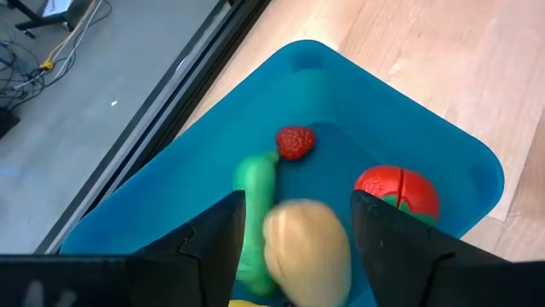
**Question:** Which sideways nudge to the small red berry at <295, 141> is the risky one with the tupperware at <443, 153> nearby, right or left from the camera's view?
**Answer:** right

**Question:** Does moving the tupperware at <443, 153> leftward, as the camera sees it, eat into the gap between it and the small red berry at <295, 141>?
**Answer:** yes

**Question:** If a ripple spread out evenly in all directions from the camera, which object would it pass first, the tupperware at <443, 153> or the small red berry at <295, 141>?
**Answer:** the tupperware

